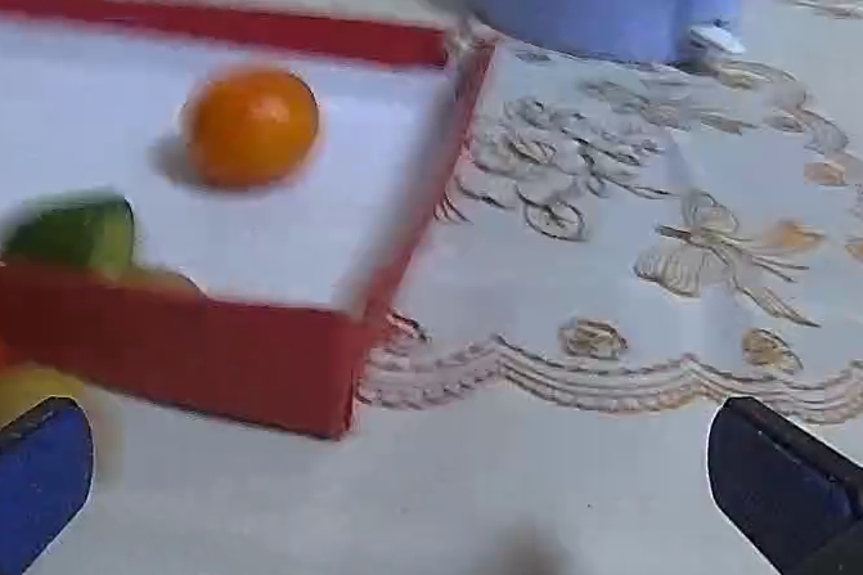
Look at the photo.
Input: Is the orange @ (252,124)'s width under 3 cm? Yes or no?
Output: No.
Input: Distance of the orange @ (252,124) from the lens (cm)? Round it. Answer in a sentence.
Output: The distance between the lens and the orange @ (252,124) is 30 cm.
